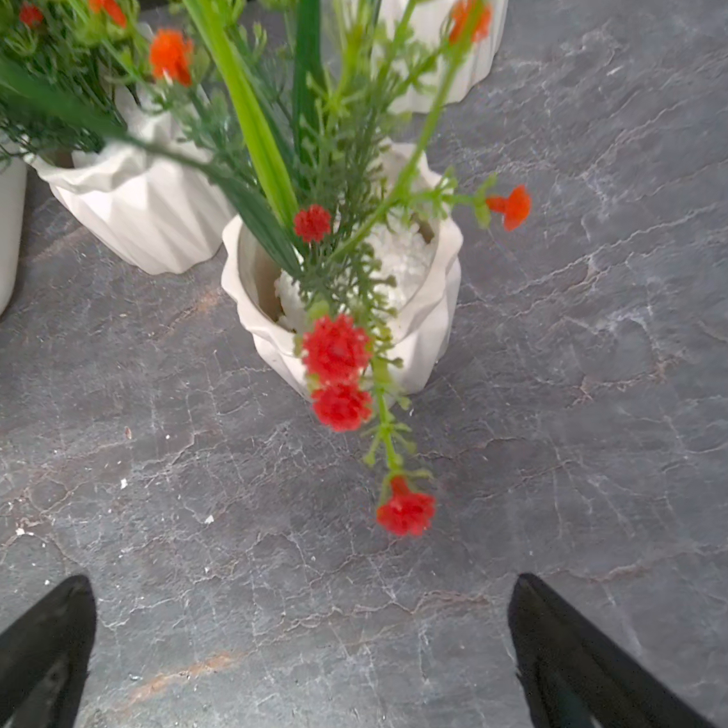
Prompt: is the potted gypsophila located at 146,205 left of the jaws
(yes/no)
Response: yes

Prompt: Is the robot's tool lined up with the white ribbed pot located at 248,276, allowing 3 cm of error? (yes/no)
Response: no

Prompt: Along the approach axis, how far is the potted gypsophila located at 146,205 ahead of the jaws?
Response: ~15.3 cm

